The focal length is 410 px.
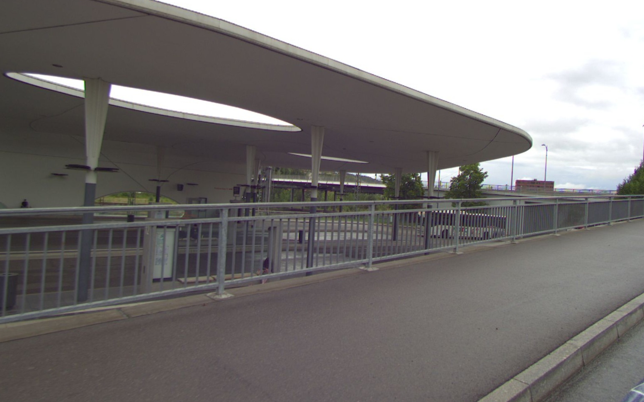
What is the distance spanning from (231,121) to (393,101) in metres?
11.8

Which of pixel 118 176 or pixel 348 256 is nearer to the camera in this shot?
pixel 348 256

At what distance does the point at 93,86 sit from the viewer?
12.6 meters

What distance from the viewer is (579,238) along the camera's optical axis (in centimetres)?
1013

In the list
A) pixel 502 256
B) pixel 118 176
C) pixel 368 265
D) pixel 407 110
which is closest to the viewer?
pixel 502 256

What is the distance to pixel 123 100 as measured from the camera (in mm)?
20586

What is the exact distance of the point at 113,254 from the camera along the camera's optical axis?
2095 cm

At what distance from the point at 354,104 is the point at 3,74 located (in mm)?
13568

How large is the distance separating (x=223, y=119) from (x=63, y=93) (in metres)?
8.14

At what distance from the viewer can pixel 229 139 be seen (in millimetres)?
26906

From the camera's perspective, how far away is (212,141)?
28517 millimetres

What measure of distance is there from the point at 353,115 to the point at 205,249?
12834 millimetres

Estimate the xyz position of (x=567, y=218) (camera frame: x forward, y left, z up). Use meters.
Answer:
(11.69, -6.85, -0.46)

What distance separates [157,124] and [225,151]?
447 inches

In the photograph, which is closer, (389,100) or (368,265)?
(389,100)

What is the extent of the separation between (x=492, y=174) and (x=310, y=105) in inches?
2106

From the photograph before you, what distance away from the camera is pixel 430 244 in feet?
23.8

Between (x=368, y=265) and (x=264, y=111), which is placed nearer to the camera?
(x=264, y=111)

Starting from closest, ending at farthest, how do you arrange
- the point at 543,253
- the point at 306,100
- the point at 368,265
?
the point at 543,253
the point at 306,100
the point at 368,265

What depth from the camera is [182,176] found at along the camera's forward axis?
1817 inches

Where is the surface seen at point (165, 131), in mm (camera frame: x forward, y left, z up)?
(24576, 9478, 4060)

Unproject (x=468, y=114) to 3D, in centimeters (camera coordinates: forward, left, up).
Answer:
(1796, -640, 363)

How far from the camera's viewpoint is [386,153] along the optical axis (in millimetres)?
28584
